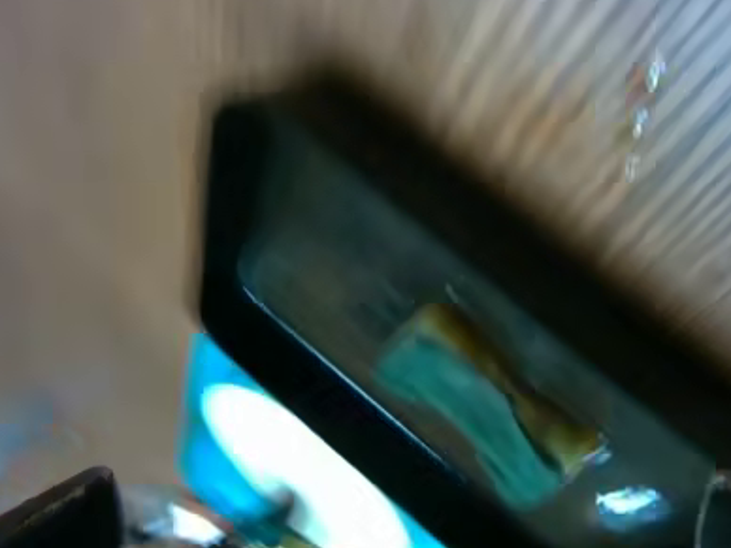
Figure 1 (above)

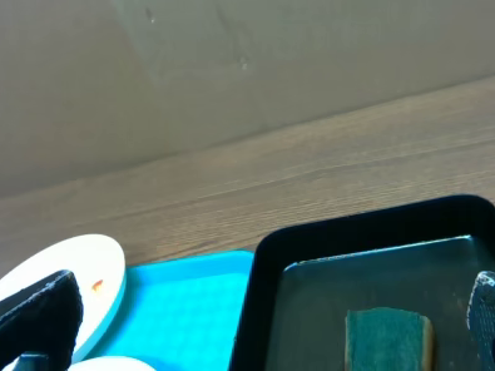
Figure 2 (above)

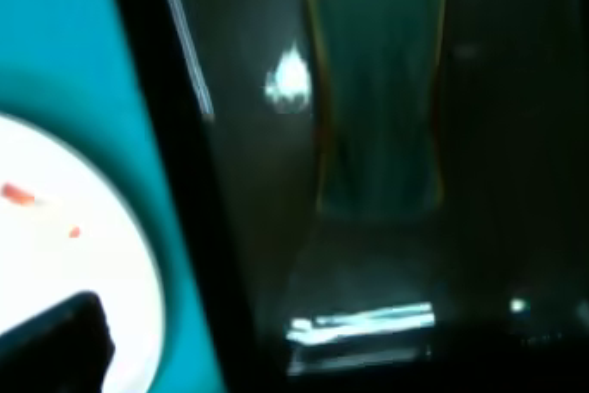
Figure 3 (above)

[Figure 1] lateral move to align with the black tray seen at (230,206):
86 mm to the left
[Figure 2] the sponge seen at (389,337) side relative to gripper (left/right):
right
